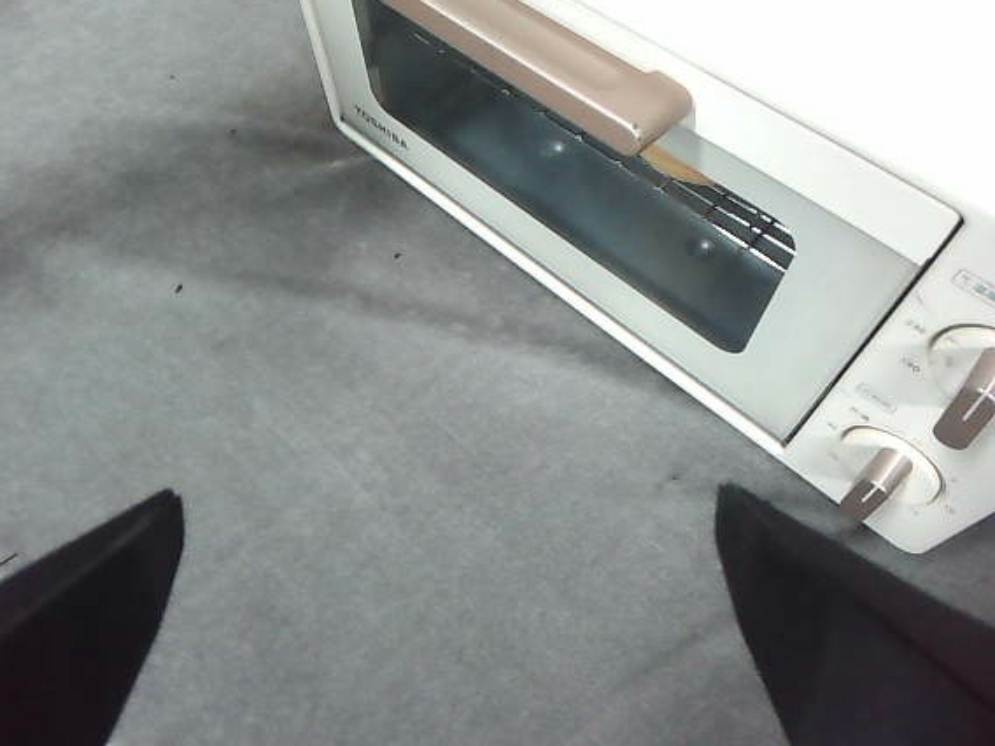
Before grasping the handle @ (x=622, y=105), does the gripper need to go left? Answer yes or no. no
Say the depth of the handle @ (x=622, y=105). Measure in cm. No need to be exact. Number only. 24
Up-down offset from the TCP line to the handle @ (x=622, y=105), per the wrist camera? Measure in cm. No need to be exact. up: 5
